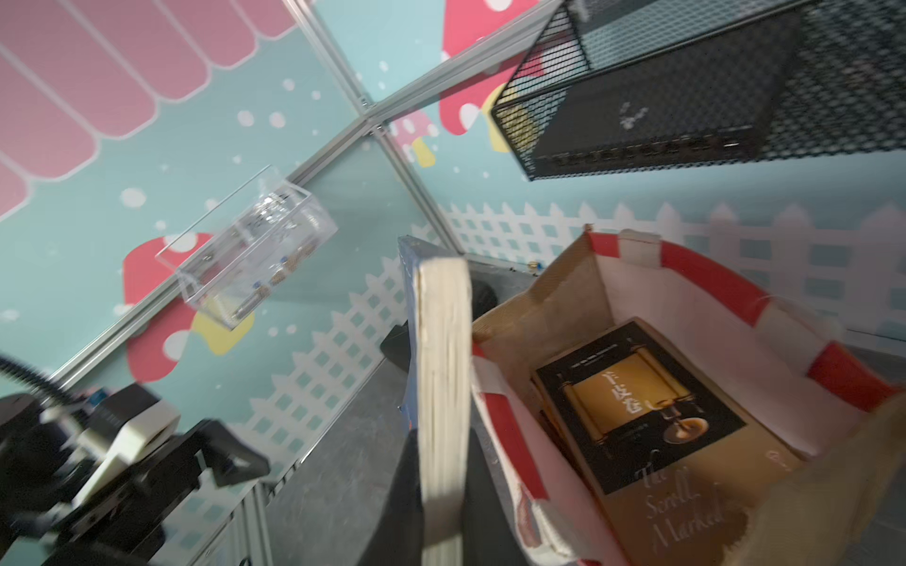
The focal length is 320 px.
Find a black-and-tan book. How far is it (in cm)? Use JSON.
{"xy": [681, 462], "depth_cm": 27.3}
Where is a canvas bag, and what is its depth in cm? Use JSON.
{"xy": [759, 343], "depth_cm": 23.2}
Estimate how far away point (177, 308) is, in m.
0.60
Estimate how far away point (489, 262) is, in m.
0.87
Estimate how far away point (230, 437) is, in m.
0.32
